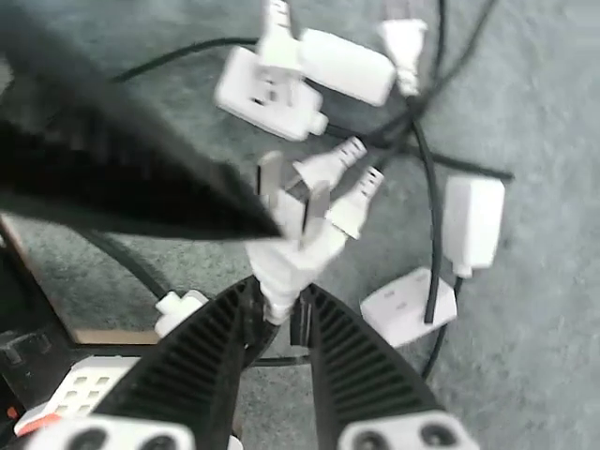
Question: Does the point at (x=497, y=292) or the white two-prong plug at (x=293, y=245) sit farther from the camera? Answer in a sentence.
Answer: Given the point at (x=497, y=292) and the white two-prong plug at (x=293, y=245), the farther one from the lens is the point at (x=497, y=292).

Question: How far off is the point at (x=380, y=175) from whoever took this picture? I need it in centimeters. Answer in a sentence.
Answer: Relative to the camera, the point at (x=380, y=175) sits at a depth of 23.9 centimetres.

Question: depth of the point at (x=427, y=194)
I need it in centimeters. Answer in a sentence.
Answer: Measured from the camera, the point at (x=427, y=194) is 25.4 centimetres away.

